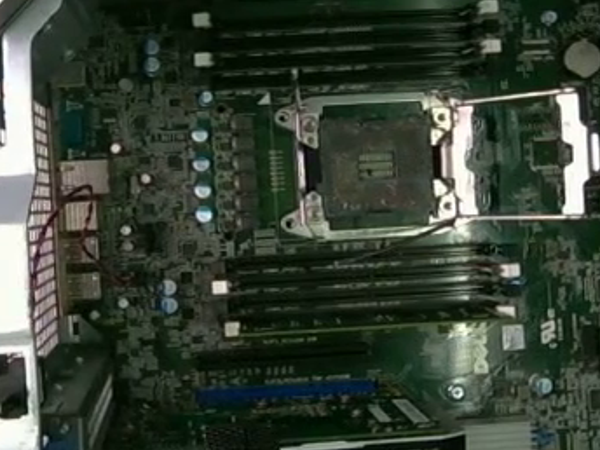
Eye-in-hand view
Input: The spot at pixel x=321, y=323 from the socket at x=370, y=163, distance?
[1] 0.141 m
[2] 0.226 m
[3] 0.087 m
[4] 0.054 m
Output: 3
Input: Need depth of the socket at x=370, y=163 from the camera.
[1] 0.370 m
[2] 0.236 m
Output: 1
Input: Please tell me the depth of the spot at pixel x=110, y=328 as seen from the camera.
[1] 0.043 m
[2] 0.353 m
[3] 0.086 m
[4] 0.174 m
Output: 2
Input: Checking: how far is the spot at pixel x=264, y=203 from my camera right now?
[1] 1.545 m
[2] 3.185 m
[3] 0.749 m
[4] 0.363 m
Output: 4
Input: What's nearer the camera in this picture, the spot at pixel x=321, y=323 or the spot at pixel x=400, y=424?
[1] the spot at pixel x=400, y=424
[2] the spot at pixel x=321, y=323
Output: 1
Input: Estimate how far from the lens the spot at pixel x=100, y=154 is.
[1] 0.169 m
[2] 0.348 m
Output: 2
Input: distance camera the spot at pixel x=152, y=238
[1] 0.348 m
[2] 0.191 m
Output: 1
